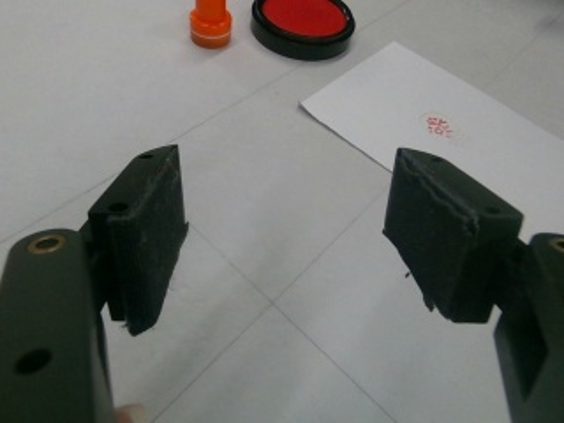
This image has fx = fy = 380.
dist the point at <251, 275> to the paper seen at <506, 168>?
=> 154 millimeters
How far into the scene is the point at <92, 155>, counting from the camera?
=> 169 millimeters
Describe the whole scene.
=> Two dark gripper fingers reach in from the left and right over a pale surface marked with thin crossing lines. Beyond them are an orange object cut off by the top edge, a round red ink pad with a black rim, and a white sheet with a small red mark on it.
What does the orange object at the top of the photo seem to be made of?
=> Shiny plastic
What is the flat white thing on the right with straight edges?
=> It is a sheet of paper.
